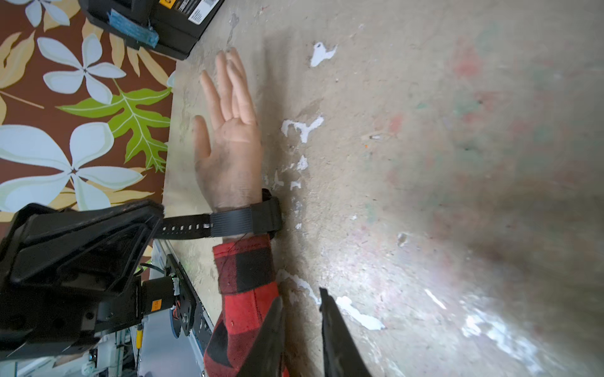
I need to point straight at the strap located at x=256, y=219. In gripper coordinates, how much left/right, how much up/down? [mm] The sideways and vertical offset from the gripper's axis to the strap located at x=256, y=219 is 43 mm to the left and 27 mm down.
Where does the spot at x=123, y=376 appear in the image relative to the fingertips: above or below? The spot at x=123, y=376 appears below the fingertips in the image.
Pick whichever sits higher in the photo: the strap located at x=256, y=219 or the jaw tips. In the photo, the strap located at x=256, y=219 appears higher than the jaw tips.
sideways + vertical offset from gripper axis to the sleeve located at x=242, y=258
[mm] It's 54 mm to the left and 52 mm down in the gripper's frame.
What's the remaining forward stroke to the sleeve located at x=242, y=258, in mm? Roughly 83 mm.
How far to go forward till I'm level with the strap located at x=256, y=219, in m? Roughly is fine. 0.11 m from the fingertips.
